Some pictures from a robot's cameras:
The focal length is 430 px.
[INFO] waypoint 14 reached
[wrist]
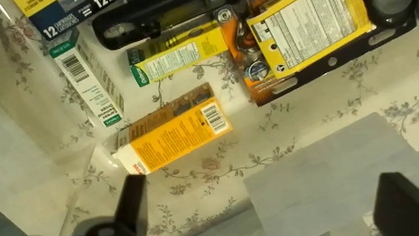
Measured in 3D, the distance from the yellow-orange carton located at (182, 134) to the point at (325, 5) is 8 inches.
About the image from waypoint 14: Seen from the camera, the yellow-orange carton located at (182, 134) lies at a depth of 20 inches.
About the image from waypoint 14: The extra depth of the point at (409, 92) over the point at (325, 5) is 4 inches.
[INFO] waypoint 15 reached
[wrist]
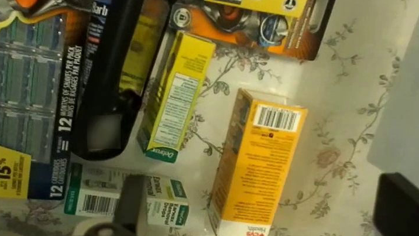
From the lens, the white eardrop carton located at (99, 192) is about 14 inches away.
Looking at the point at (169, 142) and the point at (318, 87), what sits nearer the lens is the point at (169, 142).
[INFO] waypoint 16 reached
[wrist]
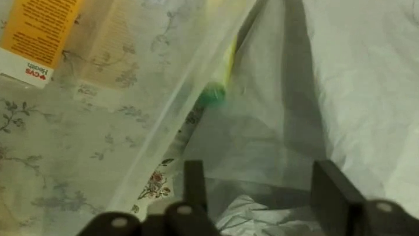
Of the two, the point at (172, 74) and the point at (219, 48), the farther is the point at (172, 74).
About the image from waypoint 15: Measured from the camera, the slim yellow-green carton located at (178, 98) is 13 inches away.
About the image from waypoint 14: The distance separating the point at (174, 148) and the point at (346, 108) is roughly 9 inches.
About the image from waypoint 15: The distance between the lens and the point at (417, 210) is 5 inches.
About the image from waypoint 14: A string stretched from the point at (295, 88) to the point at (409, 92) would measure 6 inches.
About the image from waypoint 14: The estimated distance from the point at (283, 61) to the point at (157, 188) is 9 inches.
